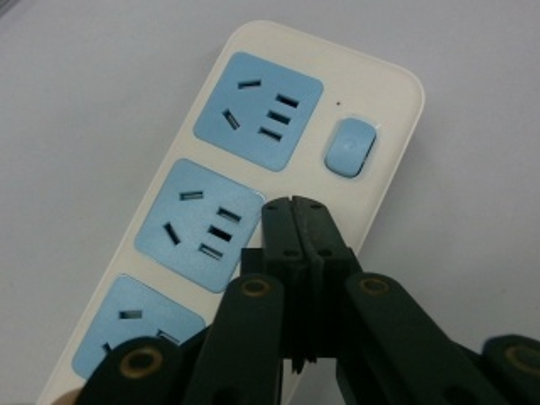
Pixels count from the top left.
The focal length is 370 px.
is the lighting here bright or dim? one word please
dim
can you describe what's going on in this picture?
a white power strip with blue socket panels and a blue switch lies at an angle on a plain pale grey surface. a dark gripper with its jaws closed reaches in from the bottom and covers part of the strip.
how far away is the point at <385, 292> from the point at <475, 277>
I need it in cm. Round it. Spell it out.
eight centimetres
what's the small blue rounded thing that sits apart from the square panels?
a power switch
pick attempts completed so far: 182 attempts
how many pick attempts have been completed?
182 attempts
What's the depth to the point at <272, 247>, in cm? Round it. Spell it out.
eight centimetres
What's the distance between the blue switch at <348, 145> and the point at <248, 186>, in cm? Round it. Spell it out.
three centimetres
